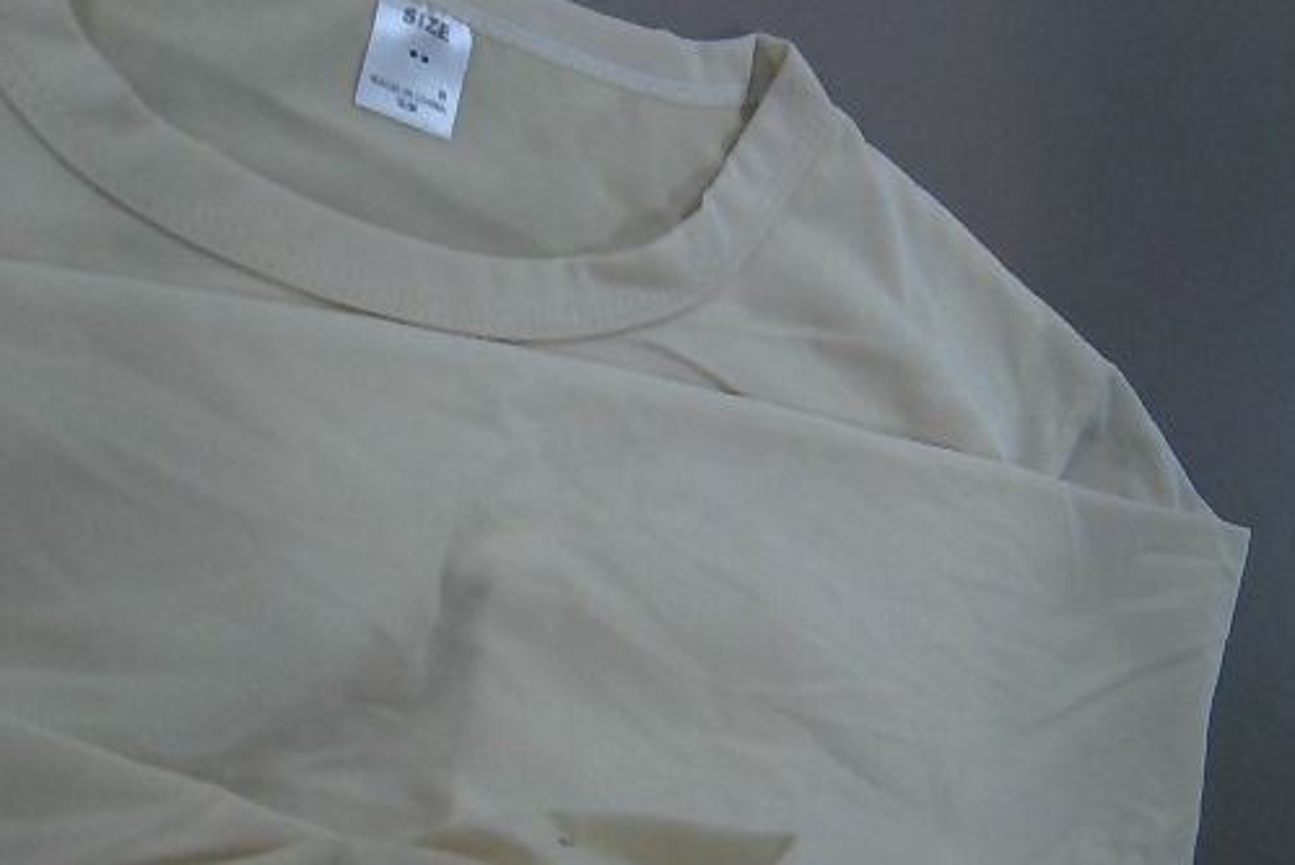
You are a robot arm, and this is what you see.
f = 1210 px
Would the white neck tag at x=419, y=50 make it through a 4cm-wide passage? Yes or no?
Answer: yes
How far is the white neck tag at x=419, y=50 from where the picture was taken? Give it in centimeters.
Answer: 24.6
